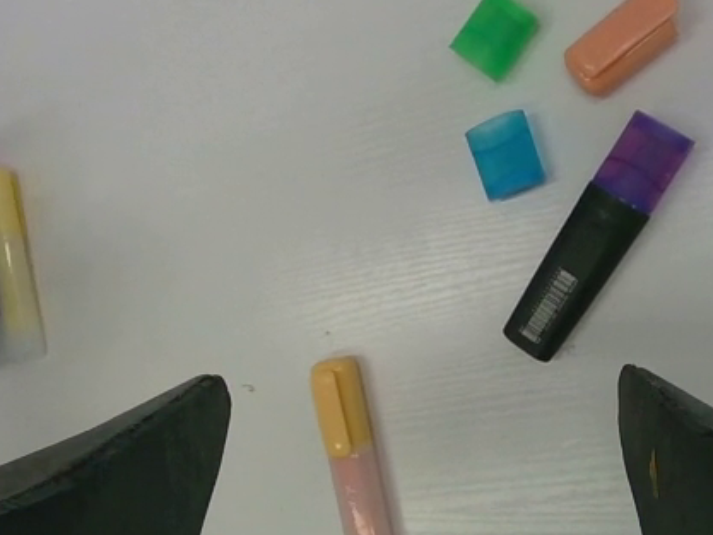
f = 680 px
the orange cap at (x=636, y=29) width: 2.3 cm.
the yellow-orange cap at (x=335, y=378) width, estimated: 2.2 cm.
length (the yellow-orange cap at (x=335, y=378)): 4.5 cm.
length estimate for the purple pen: 10.4 cm.
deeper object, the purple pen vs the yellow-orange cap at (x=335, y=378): The yellow-orange cap.
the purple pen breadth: 2.6 cm.
